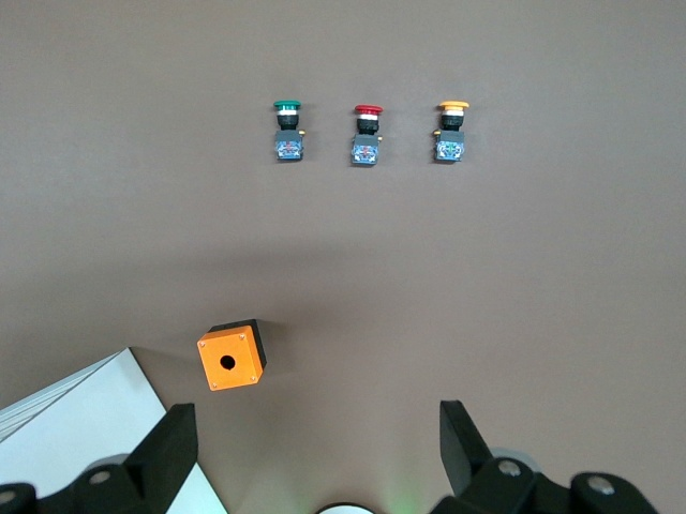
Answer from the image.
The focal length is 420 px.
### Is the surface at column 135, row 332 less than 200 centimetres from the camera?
yes

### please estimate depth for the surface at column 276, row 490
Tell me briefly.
I'd estimate 70.0 centimetres.

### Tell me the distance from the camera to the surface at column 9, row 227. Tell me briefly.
That's 62.2 centimetres.

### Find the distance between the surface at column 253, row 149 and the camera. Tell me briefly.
59.0 centimetres, roughly.

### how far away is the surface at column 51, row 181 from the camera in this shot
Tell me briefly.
The depth is 60.7 centimetres.

